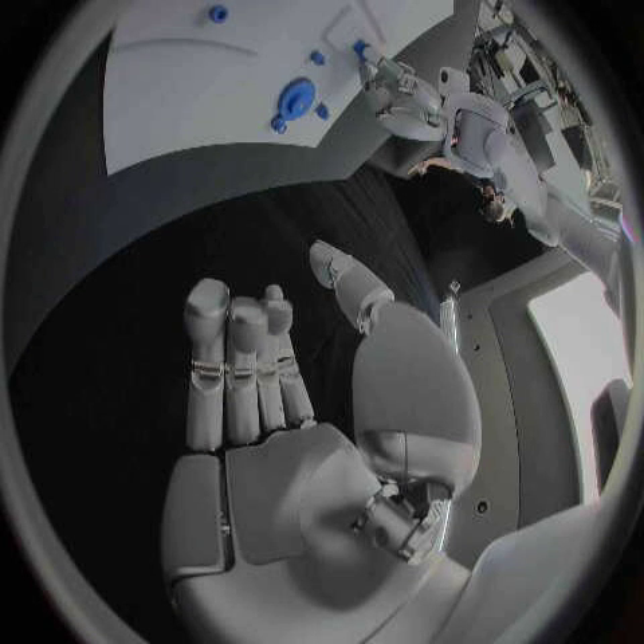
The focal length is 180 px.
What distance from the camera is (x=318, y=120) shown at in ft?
0.878

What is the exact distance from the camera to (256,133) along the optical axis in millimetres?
210

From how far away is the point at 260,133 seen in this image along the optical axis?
0.703ft

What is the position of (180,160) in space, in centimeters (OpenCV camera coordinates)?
(-17.2, -16.2, 15.3)

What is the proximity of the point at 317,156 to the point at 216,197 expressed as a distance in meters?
0.281

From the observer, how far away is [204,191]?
236 mm

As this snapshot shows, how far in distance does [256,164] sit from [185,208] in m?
0.145

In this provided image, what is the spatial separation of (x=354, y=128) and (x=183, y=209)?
1.449 feet

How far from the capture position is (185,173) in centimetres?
17.7

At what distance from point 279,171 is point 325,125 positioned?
5.15 inches

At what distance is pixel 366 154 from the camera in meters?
0.611

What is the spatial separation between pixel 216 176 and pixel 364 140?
492 mm

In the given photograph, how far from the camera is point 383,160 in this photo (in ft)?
3.982

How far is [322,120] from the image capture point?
0.273 metres

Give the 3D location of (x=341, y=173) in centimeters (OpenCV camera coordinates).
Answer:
(10.0, -47.9, 64.1)

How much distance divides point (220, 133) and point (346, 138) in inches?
15.06

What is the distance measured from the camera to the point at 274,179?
1.221 ft

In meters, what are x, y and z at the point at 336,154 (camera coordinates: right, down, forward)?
(0.058, -0.405, 0.463)
